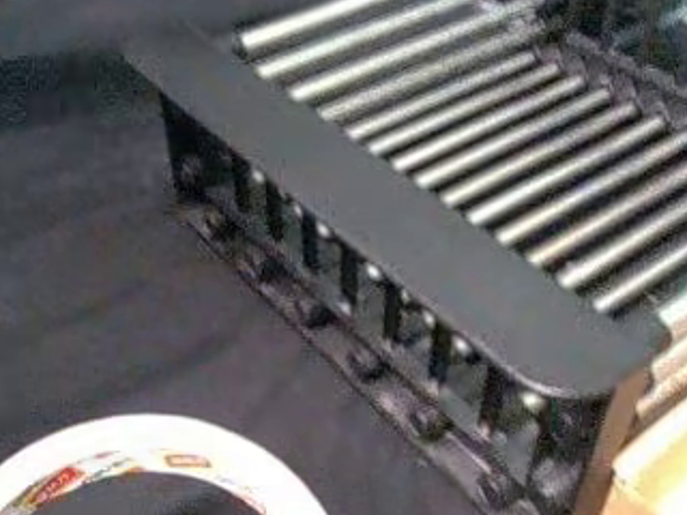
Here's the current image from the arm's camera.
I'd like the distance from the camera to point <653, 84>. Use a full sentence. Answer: Point <653, 84> appears at a camera distance of 41.5 cm.
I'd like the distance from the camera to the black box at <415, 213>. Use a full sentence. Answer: The black box at <415, 213> appears at a camera distance of 22.7 cm.
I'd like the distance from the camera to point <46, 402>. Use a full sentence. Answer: Point <46, 402> appears at a camera distance of 29.2 cm.
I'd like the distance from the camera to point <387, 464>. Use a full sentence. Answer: Point <387, 464> appears at a camera distance of 27.0 cm.
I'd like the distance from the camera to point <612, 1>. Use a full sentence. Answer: Point <612, 1> appears at a camera distance of 41.9 cm.
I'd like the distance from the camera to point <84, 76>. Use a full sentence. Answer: Point <84, 76> appears at a camera distance of 47.5 cm.
